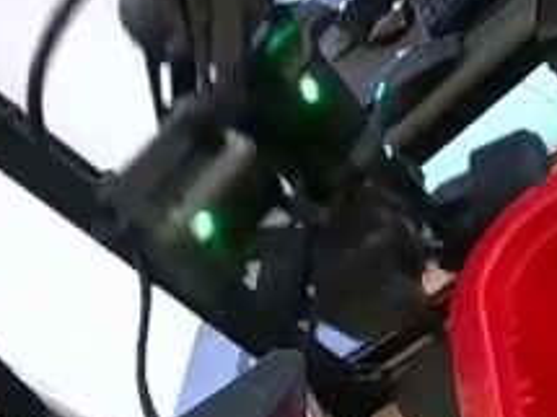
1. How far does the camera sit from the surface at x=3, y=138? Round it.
Roughly 59 centimeters from the viewpoint.
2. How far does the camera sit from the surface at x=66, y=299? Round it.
Roughly 303 centimeters from the viewpoint.
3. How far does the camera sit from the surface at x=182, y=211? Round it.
Roughly 37 centimeters from the viewpoint.
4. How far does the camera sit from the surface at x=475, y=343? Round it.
Roughly 30 centimeters from the viewpoint.
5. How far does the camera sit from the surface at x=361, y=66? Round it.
Roughly 111 centimeters from the viewpoint.
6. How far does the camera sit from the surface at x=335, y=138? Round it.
Roughly 41 centimeters from the viewpoint.
